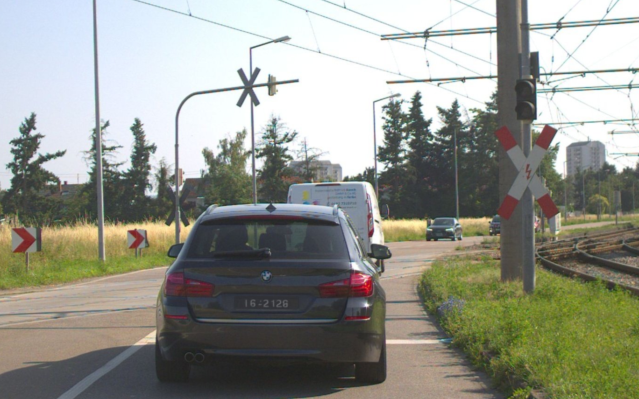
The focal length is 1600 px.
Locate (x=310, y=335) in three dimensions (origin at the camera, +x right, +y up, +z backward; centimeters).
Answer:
(-6, -99, -1177)

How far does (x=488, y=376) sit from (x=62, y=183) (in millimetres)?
20143

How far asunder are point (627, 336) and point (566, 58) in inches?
1529

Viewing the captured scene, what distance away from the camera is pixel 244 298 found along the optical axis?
11839 millimetres

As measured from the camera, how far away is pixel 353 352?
38.8 ft

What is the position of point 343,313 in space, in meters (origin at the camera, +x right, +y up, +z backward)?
(0.17, -0.84, -11.79)

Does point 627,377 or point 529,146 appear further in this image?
point 529,146

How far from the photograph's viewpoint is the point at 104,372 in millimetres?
13879

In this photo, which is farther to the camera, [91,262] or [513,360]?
[91,262]

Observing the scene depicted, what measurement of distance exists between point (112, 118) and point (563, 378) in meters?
30.2

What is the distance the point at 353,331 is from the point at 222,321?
97 centimetres

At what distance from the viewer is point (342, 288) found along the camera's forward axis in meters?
11.8

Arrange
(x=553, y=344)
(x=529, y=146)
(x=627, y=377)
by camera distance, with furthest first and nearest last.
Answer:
(x=529, y=146) → (x=553, y=344) → (x=627, y=377)

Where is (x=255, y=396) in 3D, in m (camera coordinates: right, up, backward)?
(-0.49, -1.50, -12.24)

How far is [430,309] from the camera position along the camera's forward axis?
2222cm

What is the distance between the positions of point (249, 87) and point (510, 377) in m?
38.6

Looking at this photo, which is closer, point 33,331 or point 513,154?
point 33,331

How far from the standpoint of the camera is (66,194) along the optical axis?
32.8 metres

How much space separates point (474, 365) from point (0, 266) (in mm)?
19950

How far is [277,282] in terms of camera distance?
11.7 meters

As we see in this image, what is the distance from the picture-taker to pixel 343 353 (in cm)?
1179

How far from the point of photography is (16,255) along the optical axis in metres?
35.1

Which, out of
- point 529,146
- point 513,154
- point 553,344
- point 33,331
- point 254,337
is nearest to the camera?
point 254,337
